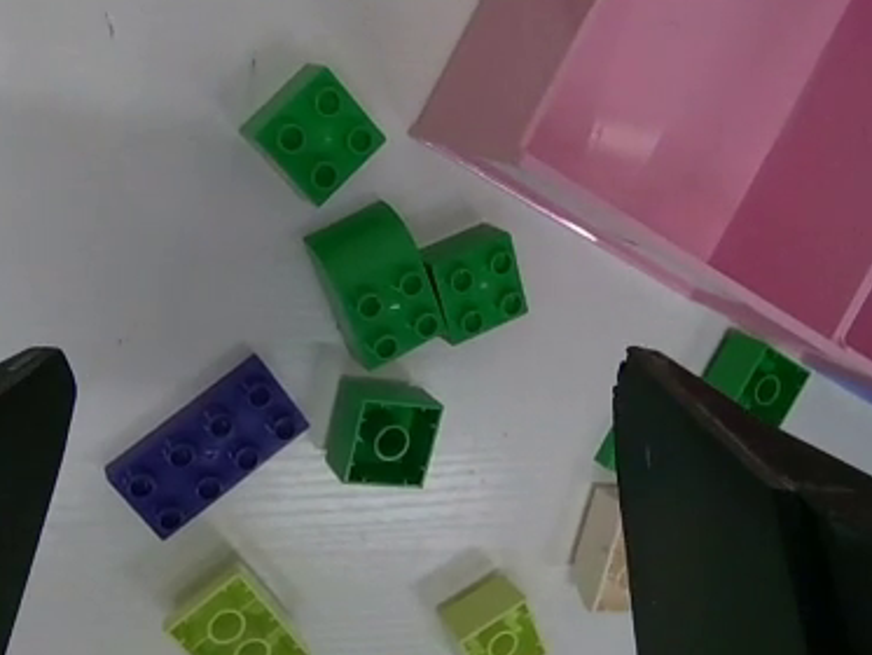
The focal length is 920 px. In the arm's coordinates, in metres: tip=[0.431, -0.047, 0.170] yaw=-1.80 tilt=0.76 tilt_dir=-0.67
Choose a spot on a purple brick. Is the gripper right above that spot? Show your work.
Purple brick: pixel (216, 440)
Going straight down, the gripper lands at: (149, 231)
Offset right in the picture ≈ 0.017 m
Offset up in the picture ≈ -0.070 m
Picture right, in the arm's axes = (cos(yaw), sin(yaw)) = (cos(-1.80), sin(-1.80)) = (-0.227, -0.974)
Picture up, in the arm's axes = (-sin(yaw), cos(yaw)) = (0.974, -0.227)
Move = offset right × picture right + offset up × picture up = 0.017 × (-0.227, -0.974) + (-0.070) × (0.974, -0.227) = (-0.072, -0.001) m
Target = tip + move = (0.431, -0.047) + (-0.072, -0.001) = (0.359, -0.048) m
Length of the move = √((-0.072)² + (-0.001)²) = 0.072 m
Lined up (within 0.02 m)? 0.072 ≥ 0.02, so no
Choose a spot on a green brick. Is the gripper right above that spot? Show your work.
Green brick: pixel (314, 134)
Going straight down, the gripper lands at: (149, 231)
Offset right in the picture ≈ 0.047 m
Offset up in the picture ≈ 0.031 m
Picture right, in the arm's axes = (cos(yaw), sin(yaw)) = (cos(-1.80), sin(-1.80)) = (-0.227, -0.974)
Picture up, in the arm's axes = (-sin(yaw), cos(yaw)) = (0.974, -0.227)
Move = offset right × picture right + offset up × picture up = 0.047 × (-0.227, -0.974) + 0.031 × (0.974, -0.227) = (0.020, -0.053) m
Target = tip + move = (0.431, -0.047) + (0.020, -0.053) = (0.451, -0.100) m
Length of the move = √(0.020² + (-0.053)²) = 0.057 m
Lined up (within 0.02 m)? 0.057 ≥ 0.02, so no
